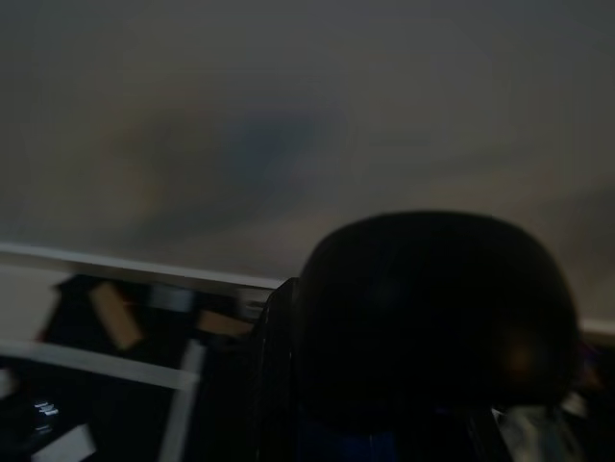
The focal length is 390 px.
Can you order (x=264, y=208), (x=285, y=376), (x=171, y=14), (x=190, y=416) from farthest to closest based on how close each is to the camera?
(x=190, y=416) → (x=264, y=208) → (x=171, y=14) → (x=285, y=376)

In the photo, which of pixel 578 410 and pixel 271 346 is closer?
pixel 271 346

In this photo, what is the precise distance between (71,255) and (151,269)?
135mm

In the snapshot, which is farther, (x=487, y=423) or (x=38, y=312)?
(x=38, y=312)

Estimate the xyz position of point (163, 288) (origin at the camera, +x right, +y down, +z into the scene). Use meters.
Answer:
(-0.266, 0.105, 0.707)

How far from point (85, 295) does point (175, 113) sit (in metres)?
0.523

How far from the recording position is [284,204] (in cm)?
43.8

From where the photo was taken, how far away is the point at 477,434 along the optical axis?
0.070m

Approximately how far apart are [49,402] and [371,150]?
0.648m

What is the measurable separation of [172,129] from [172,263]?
13.25 inches

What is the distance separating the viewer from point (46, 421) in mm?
614

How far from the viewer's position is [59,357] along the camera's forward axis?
2.157 feet

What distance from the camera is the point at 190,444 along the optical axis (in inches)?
24.07

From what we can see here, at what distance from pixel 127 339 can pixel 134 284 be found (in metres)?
0.097

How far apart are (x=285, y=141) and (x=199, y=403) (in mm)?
489

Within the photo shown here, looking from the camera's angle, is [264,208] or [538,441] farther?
[538,441]

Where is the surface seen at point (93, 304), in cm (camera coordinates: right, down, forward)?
(-38.9, 13.3, 69.9)

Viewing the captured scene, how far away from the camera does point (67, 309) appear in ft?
2.278

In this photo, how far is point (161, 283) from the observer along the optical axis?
697mm

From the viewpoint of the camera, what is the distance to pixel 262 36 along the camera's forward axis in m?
0.256

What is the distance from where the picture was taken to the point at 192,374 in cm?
65.6

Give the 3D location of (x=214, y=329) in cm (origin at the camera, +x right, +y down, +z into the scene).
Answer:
(-16.9, 17.3, 68.5)

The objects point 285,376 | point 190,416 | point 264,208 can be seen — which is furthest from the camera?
point 190,416
